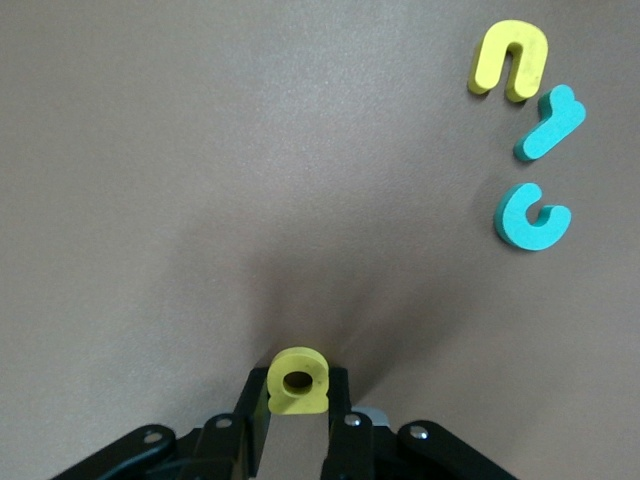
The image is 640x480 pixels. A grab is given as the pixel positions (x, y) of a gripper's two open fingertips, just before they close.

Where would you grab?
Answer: [[476, 178], [576, 256]]

